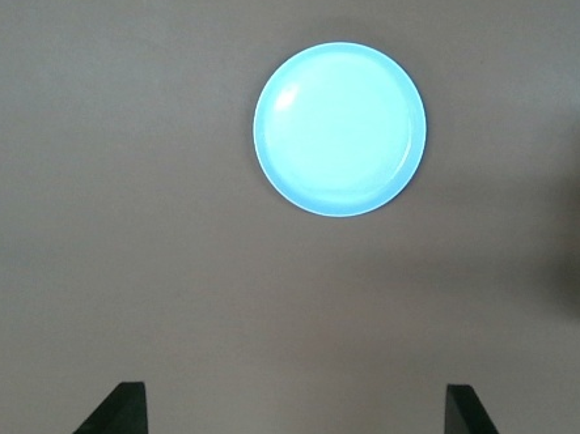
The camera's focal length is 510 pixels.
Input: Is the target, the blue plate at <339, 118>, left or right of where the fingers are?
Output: Right.
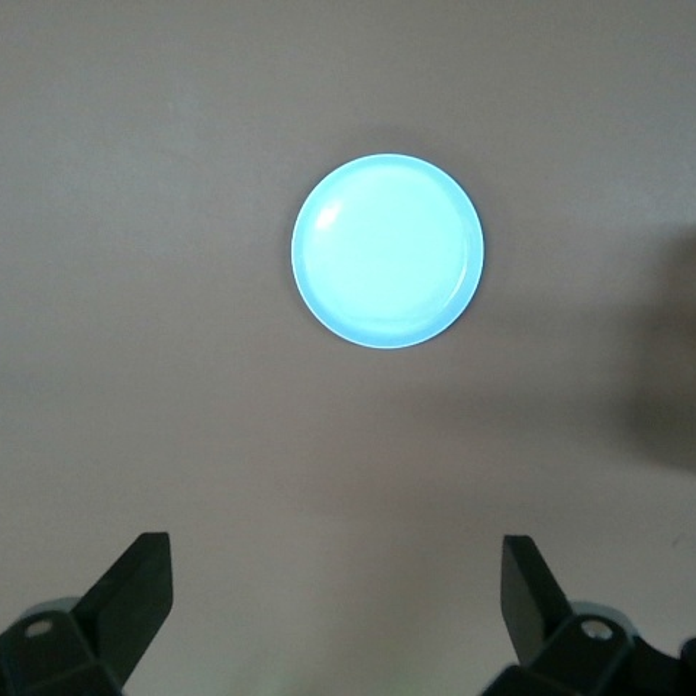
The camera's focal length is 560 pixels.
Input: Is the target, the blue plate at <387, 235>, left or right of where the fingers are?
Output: Right.
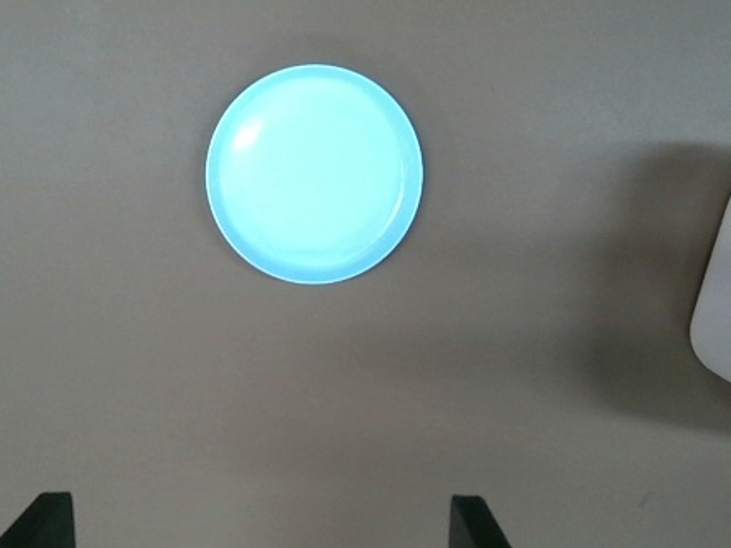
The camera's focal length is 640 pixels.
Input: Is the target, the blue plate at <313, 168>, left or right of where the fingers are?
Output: Right.
